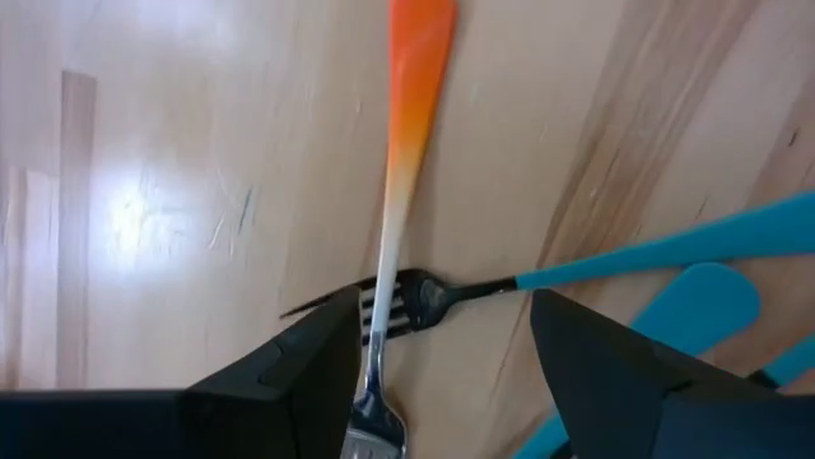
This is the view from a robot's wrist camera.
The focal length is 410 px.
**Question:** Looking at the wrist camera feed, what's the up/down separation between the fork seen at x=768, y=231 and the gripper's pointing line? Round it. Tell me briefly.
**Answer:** About 2 cm up.

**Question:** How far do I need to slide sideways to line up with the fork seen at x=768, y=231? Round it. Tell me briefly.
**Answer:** I'd say 8 cm to the right.

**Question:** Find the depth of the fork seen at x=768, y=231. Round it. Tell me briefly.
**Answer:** Estimated at 10 cm.

